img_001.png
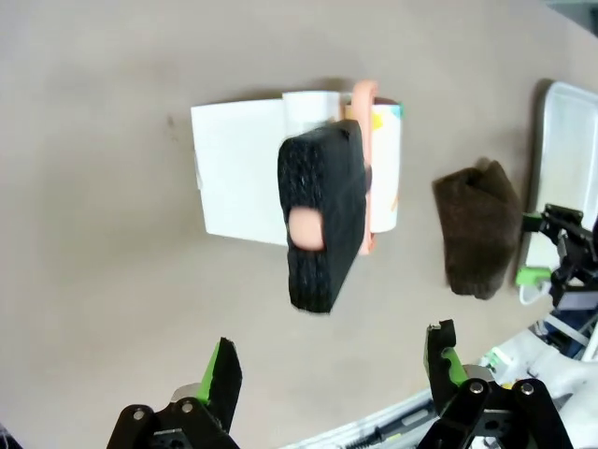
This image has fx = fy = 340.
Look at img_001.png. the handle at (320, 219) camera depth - 130 millimeters
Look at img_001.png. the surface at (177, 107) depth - 234 millimeters
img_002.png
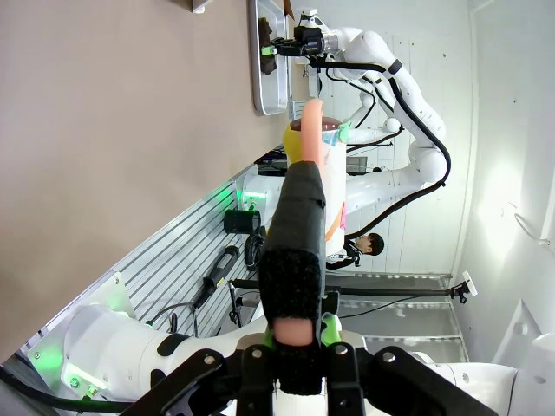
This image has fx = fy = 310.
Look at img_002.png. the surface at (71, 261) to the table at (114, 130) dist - 154 millimeters
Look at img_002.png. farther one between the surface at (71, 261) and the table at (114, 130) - the table at (114, 130)
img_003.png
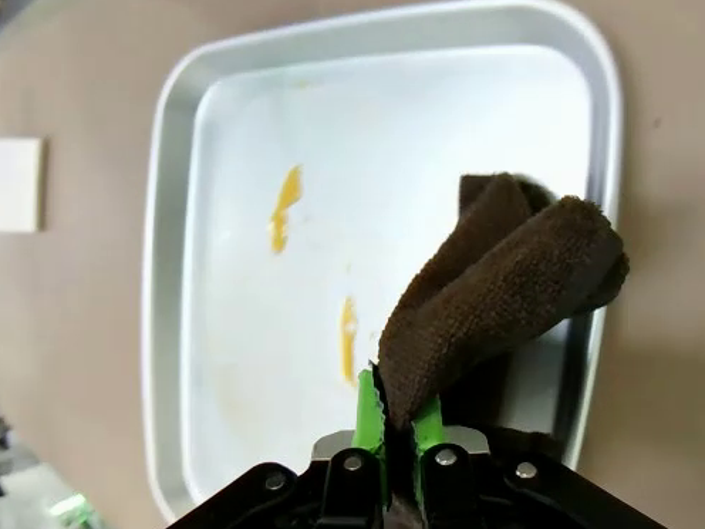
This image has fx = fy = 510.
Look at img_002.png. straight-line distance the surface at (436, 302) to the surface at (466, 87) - 2855 millimeters
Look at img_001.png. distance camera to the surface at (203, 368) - 321 millimeters
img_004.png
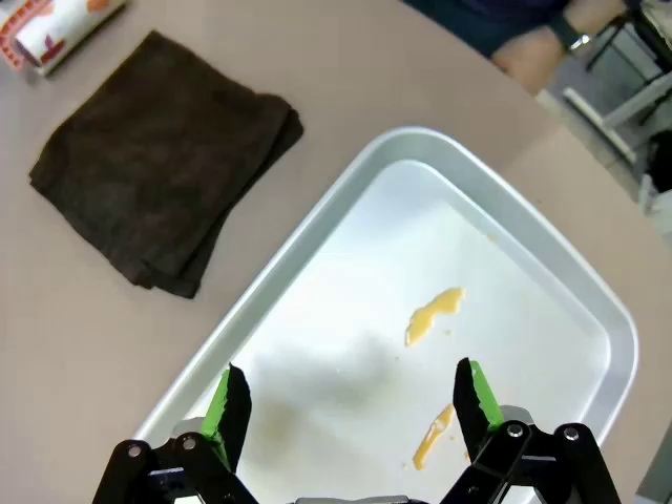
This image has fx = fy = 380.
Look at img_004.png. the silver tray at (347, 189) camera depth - 247 millimeters
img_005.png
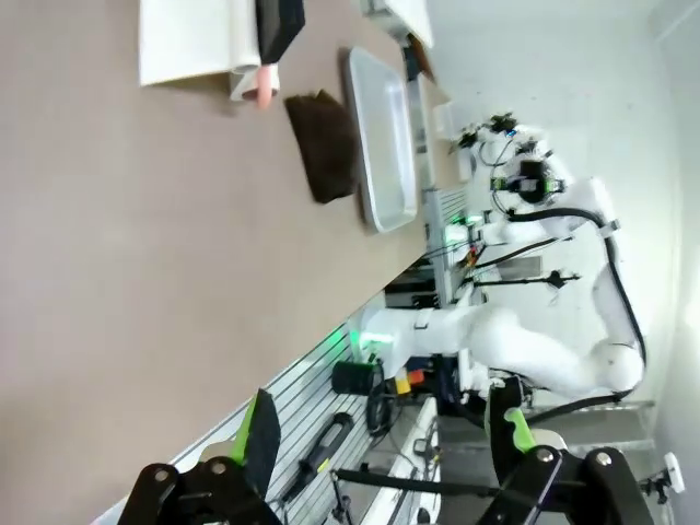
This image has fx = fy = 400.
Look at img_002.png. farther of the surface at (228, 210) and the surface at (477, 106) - the surface at (477, 106)
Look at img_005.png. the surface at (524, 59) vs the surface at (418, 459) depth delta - 2101 millimeters
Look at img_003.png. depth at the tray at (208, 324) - 357 millimeters
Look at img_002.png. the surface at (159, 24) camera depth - 371 millimeters
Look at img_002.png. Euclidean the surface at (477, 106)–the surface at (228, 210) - 3802 millimeters
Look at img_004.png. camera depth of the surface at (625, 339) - 268 millimeters
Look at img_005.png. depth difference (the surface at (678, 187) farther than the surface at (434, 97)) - 623 millimeters
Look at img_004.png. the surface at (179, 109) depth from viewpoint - 250 millimeters
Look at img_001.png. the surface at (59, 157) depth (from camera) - 212 millimeters
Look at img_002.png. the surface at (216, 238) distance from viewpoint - 940 millimeters
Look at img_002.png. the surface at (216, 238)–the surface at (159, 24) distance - 666 millimeters
